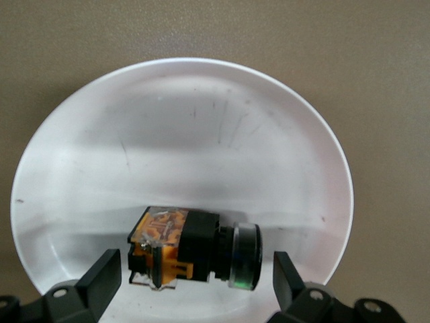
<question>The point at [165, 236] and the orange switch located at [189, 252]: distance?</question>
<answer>0.014m</answer>
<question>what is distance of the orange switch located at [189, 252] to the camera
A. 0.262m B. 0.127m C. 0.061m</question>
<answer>B. 0.127m</answer>
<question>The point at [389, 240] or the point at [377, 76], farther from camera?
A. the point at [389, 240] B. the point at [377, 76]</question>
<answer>A. the point at [389, 240]</answer>
